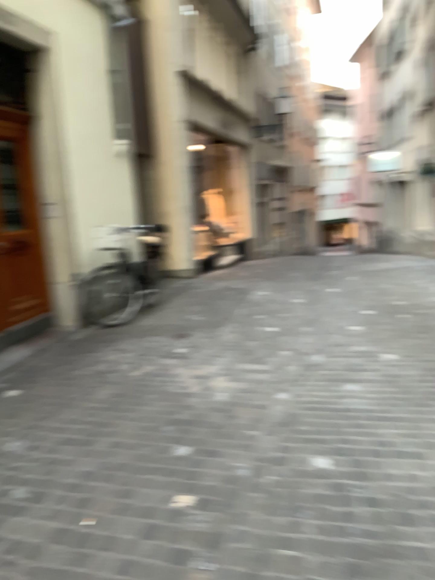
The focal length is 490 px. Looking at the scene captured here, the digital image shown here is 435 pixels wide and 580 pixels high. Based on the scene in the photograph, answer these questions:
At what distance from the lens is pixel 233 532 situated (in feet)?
6.80

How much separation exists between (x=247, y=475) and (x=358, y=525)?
607mm

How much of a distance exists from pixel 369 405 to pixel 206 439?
1.10 m

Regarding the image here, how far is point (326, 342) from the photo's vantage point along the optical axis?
4.56 metres

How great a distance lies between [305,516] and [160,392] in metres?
1.65

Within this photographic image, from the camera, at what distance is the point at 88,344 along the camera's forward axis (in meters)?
4.77

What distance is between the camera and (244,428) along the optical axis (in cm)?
297

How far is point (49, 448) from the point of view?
9.17 feet

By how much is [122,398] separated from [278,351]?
155 centimetres

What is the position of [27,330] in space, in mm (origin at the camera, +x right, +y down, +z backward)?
(-1946, 433, -4977)

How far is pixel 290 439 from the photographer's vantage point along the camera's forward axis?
280 centimetres

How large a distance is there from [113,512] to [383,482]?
1.27 m

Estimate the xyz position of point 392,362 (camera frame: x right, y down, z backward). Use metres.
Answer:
(1.39, 0.59, -3.91)

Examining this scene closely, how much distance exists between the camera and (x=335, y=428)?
2893mm

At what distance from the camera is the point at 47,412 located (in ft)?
10.7

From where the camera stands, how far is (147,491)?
237 cm

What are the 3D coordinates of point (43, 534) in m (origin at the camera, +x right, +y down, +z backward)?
(-0.75, 1.06, -2.09)
